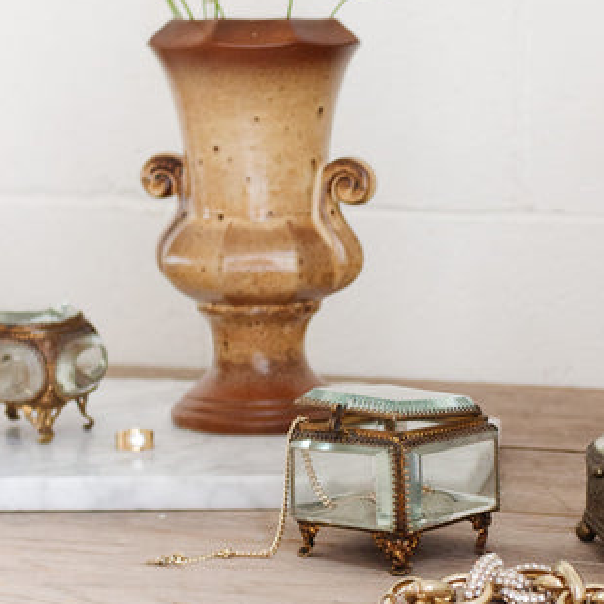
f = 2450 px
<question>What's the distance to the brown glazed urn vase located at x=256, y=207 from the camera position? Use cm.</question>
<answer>I'd say 140 centimetres.</answer>
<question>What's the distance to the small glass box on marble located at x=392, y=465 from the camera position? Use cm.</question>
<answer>I'd say 121 centimetres.</answer>
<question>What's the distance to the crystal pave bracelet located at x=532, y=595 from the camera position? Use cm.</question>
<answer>I'd say 118 centimetres.</answer>
